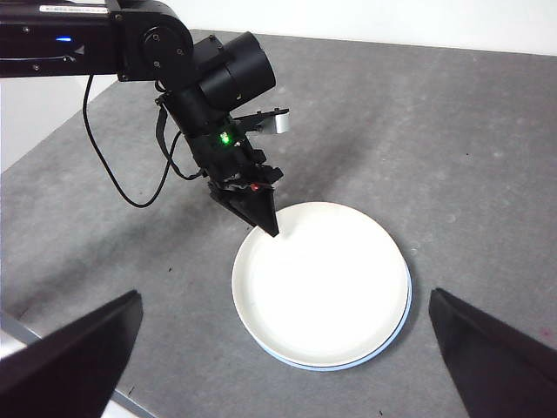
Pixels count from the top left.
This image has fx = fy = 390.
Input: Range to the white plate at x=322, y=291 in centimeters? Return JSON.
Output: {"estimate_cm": 47.4}
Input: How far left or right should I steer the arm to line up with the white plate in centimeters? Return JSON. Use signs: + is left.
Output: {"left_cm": -4.4}
